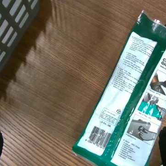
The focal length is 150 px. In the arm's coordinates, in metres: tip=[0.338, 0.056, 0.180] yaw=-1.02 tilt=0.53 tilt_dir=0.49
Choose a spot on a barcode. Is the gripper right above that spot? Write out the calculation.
Barcode: at (99, 135)
Where the gripper would land: (77, 108)
Error right in the image ≈ 0.039 m
Error up in the image ≈ -0.047 m
Image right, in the arm's axes = (cos(yaw), sin(yaw)) = (cos(-1.02), sin(-1.02)) = (0.523, -0.852)
Image up, in the arm's axes = (-sin(yaw), cos(yaw)) = (0.852, 0.523)
Move = error right × image right + error up × image up = 0.039 × (0.523, -0.852) + (-0.047) × (0.852, 0.523) = (-0.020, -0.058) m
Target = tip + move = (0.338, 0.056) + (-0.020, -0.058) = (0.318, -0.002) m
Distance to move = √((-0.020)² + (-0.058)²) = 0.061 m
Lined up (within 0.02 m)? 0.061 ≥ 0.02, so no
